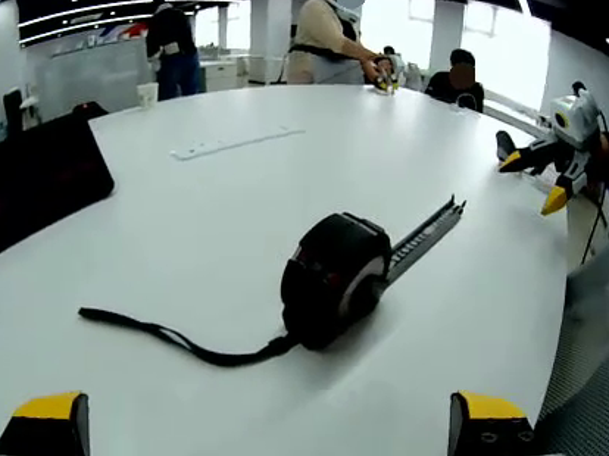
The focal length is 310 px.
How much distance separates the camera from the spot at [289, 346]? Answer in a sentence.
It's roughly 21.3 cm from the lens.
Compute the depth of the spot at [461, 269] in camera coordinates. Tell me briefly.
31.4 cm, roughly.
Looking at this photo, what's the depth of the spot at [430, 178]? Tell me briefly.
Close to 52.4 cm.
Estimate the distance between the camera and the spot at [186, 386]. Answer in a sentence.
The depth is 17.7 cm.
